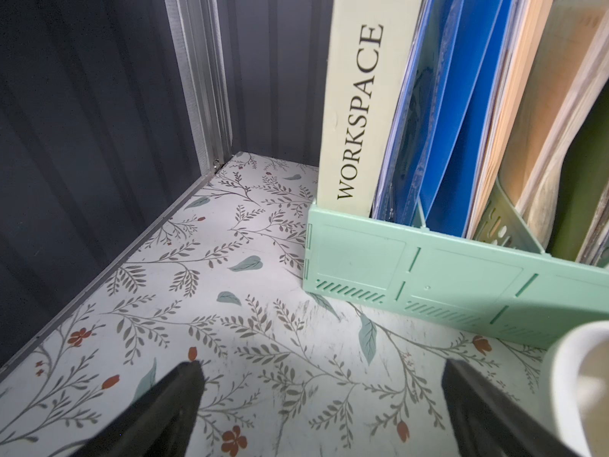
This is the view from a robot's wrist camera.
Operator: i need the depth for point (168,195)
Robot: 37.9 cm
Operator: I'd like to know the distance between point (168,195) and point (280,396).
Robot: 30.8 cm
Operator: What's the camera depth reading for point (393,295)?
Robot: 21.5 cm
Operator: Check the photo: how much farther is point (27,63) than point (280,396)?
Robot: 3.1 cm
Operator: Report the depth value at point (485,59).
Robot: 14.0 cm
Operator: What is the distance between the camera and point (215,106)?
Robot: 41.0 cm
